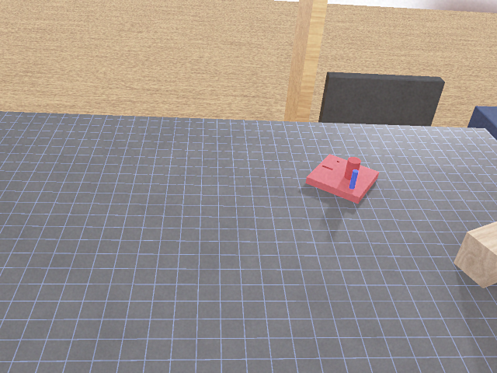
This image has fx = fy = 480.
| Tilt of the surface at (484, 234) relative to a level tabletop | 0 degrees |
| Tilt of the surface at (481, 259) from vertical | 0 degrees |
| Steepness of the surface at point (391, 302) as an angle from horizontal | 0 degrees |
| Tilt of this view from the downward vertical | 55 degrees |
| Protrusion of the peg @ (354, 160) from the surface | 0.029m |
